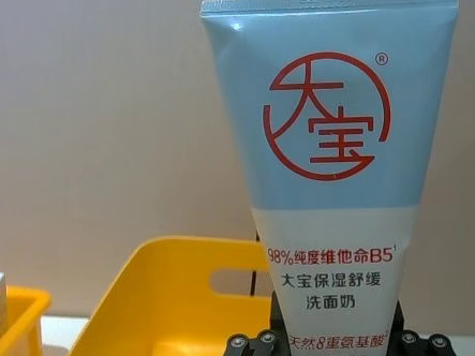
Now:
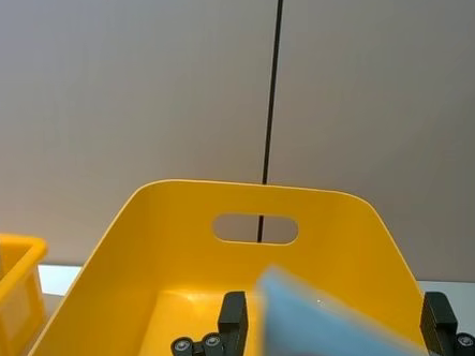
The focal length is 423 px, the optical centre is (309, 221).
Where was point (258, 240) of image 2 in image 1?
[251, 294]
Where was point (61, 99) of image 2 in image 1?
[74, 162]
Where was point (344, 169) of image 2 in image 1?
hidden
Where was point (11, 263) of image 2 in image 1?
[15, 315]
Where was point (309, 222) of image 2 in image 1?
hidden
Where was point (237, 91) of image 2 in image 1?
[235, 157]
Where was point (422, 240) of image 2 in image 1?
[408, 294]
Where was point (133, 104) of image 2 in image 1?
[139, 167]
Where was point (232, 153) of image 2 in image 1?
[228, 212]
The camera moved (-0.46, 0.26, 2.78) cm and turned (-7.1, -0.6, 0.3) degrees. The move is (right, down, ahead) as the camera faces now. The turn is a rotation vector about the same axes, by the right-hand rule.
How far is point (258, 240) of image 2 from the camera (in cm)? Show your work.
Match in image 1: (251, 294)
Lens distortion: small
Corrected for the turn = (251, 294) rotated by (7.1, 0.6, -0.3) degrees = (257, 241)
Shift in x = 257 - 258 = -1 px, too small to triangulate
Depth ~ 44.3 cm
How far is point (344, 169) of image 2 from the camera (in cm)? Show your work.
Match in image 1: hidden, so can't triangulate
Depth ~ 41.4 cm
